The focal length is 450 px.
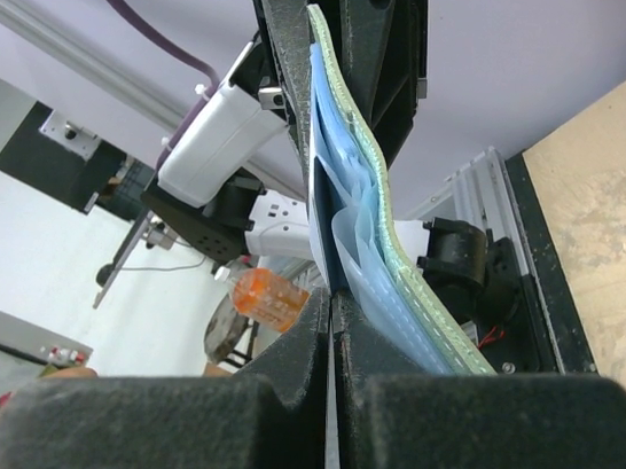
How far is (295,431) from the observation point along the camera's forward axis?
0.157 ft

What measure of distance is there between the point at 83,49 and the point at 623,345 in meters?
0.785

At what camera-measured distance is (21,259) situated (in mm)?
2630

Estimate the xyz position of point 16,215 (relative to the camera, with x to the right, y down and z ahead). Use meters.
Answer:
(-1.758, -0.114, 2.733)

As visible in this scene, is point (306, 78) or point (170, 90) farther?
point (170, 90)

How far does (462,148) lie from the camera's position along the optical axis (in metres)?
0.727

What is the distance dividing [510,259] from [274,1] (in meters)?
0.502

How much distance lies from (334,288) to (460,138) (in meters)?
0.647

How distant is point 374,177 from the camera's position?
11.8 cm

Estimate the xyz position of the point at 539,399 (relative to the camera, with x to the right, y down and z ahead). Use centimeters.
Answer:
(1.7, 1.2, 3.2)

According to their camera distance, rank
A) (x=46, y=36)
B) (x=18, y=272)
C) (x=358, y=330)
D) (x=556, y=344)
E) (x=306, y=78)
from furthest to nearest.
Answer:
(x=18, y=272) → (x=46, y=36) → (x=556, y=344) → (x=306, y=78) → (x=358, y=330)

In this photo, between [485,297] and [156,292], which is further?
[156,292]

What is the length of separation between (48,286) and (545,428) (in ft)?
9.992

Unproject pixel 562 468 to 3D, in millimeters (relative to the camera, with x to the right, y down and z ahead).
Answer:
(17, 16, 29)

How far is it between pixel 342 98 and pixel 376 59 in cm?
4.3

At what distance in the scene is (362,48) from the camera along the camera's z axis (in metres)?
0.155

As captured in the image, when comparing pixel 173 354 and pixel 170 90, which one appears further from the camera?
pixel 173 354

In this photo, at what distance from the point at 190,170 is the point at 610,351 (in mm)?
436

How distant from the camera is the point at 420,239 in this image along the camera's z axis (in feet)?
1.567

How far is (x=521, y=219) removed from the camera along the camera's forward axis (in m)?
0.599

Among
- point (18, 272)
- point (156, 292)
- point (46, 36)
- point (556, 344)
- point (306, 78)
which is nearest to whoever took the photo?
point (306, 78)

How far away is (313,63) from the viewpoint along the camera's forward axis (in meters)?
0.130

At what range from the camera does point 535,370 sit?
462 mm
